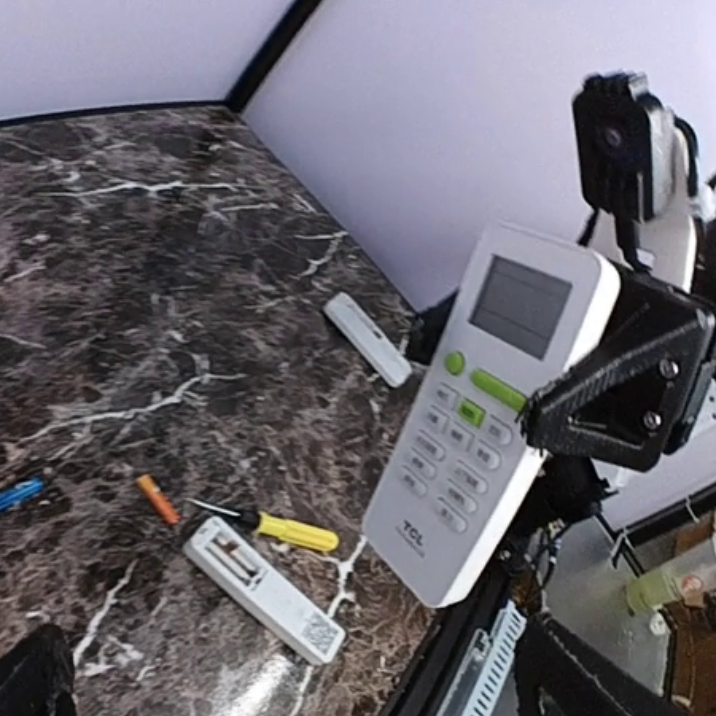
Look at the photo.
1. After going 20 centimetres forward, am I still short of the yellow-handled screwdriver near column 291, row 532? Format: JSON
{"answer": true}
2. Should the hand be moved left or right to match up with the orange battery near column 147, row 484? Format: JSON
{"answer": "left"}
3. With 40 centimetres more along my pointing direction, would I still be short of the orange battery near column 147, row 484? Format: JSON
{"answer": false}
